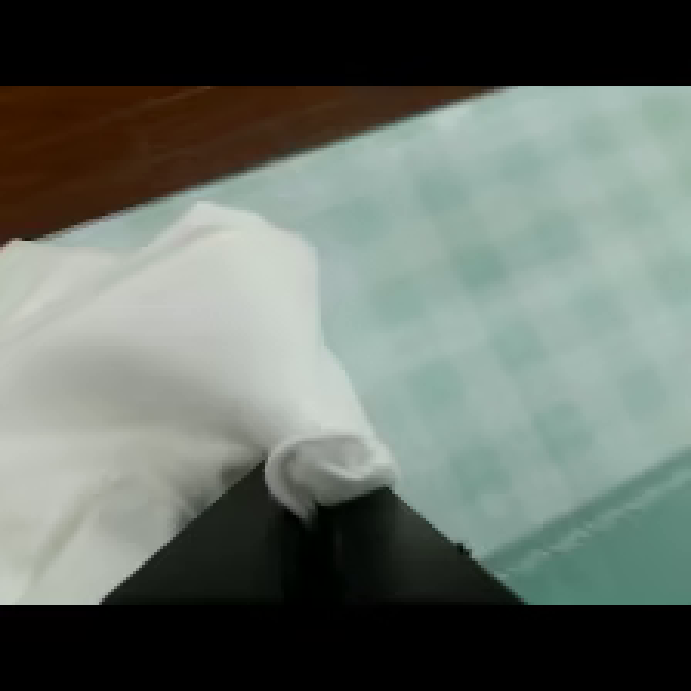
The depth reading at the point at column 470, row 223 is 616 mm.
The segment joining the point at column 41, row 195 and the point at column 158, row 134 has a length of 106 mm.
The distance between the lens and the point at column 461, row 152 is 638 mm.
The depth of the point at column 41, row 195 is 570 mm.
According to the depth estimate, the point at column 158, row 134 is 602 mm from the camera.
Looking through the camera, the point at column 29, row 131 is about 587 mm away.
